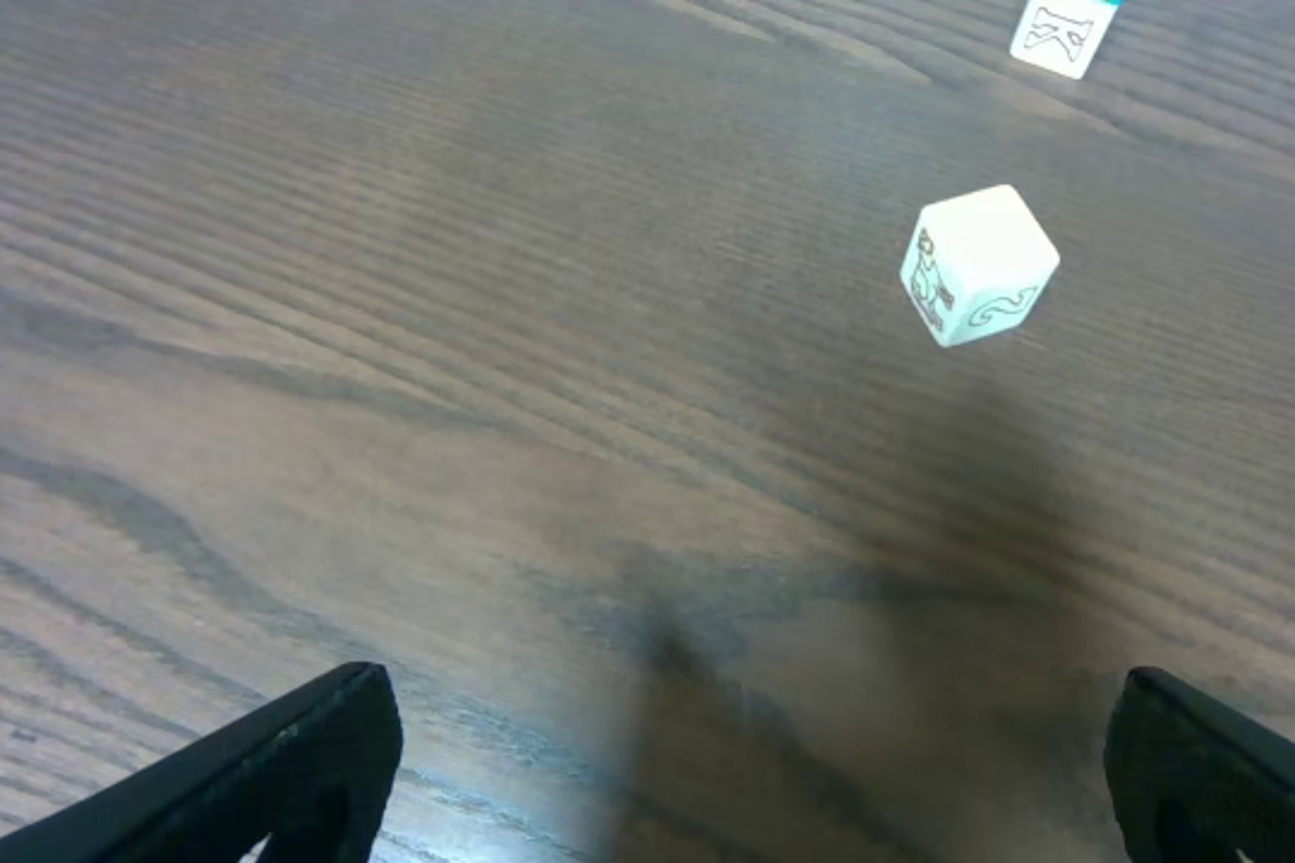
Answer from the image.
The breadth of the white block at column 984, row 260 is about 3.9 cm.
